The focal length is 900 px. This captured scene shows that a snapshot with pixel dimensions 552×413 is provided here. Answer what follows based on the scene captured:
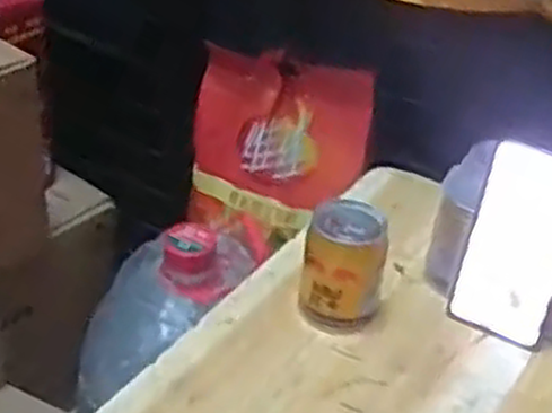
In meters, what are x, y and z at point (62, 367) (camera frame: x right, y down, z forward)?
(-0.300, 0.226, 1.249)

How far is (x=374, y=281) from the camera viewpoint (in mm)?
713

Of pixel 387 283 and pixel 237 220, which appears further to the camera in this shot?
pixel 237 220

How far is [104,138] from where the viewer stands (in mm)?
1191

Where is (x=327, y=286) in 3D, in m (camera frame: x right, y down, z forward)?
(0.040, 0.062, 0.701)

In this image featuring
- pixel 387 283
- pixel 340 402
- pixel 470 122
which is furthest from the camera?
pixel 470 122

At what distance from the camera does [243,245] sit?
42.22 inches

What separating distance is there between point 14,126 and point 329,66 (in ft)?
1.18

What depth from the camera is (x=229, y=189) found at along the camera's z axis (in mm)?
1126

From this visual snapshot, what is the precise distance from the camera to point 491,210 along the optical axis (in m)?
0.71

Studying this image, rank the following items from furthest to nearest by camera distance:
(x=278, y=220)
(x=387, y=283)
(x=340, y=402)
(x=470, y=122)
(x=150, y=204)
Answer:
(x=150, y=204), (x=278, y=220), (x=470, y=122), (x=387, y=283), (x=340, y=402)

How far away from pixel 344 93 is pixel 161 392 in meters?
0.46

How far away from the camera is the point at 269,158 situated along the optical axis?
1055mm

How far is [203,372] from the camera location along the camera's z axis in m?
0.68

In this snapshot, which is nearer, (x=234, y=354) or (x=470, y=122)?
(x=234, y=354)

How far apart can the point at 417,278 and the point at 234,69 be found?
14.29 inches

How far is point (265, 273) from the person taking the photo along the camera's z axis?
78.3cm

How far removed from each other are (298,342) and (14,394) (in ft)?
1.65

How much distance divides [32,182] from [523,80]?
0.57 meters

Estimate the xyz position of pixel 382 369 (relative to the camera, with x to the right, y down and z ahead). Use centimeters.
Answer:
(8.2, 12.6, 69.9)

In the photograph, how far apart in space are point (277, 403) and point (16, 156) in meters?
0.51

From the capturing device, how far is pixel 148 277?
40.40 inches

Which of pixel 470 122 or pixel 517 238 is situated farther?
pixel 470 122
